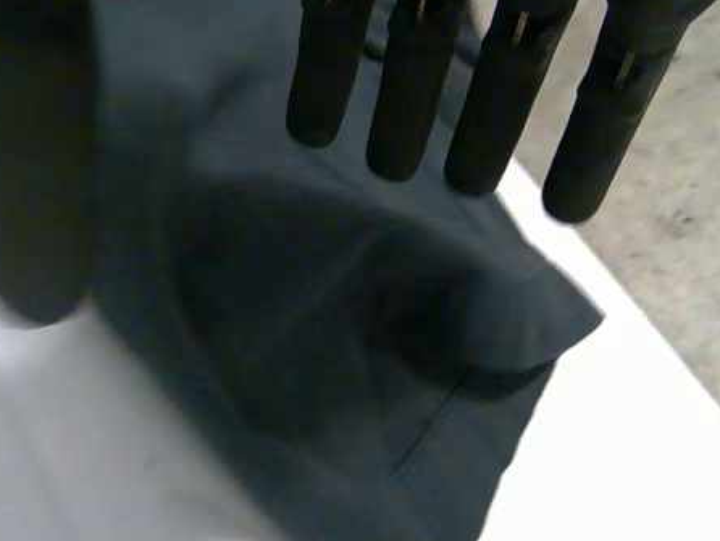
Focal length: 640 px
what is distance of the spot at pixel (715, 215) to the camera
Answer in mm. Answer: 538 millimetres, roughly.
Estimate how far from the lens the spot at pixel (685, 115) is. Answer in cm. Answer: I'd say 54.4 centimetres.
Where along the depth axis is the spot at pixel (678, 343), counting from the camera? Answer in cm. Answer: Close to 56.1 centimetres.
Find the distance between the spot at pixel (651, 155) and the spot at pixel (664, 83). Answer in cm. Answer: They're about 6.0 centimetres apart.
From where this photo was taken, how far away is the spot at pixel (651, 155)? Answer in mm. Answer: Approximately 561 millimetres.
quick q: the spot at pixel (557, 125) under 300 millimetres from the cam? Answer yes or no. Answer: no
